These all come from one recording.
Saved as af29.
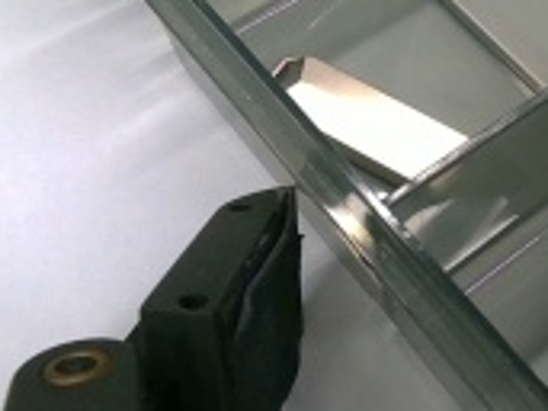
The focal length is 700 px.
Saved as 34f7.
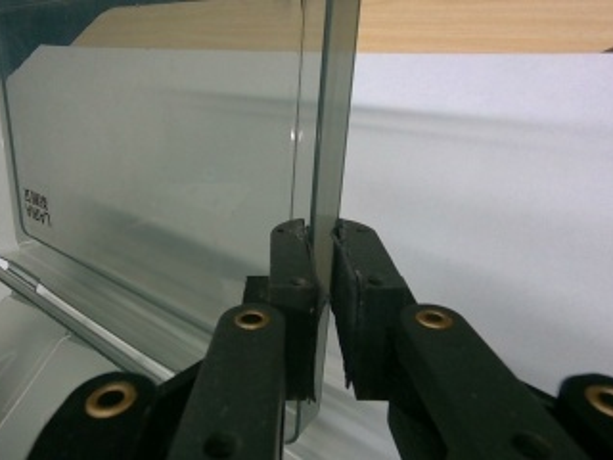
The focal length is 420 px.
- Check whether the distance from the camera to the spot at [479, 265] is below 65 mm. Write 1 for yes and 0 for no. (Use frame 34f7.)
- 0
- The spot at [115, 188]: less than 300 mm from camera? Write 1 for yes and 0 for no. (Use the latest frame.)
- 1
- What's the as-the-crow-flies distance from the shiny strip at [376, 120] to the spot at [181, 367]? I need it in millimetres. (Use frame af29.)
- 63 mm
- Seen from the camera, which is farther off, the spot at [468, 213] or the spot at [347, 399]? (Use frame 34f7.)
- It's the spot at [468, 213].
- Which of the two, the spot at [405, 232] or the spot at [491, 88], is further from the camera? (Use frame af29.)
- The spot at [491, 88] is further away.
